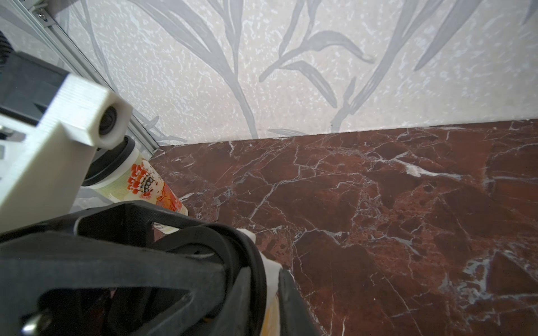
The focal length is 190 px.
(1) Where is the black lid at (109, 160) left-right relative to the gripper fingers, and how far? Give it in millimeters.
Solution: 210 mm left.
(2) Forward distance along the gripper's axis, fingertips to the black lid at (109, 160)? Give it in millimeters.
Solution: 170 mm.
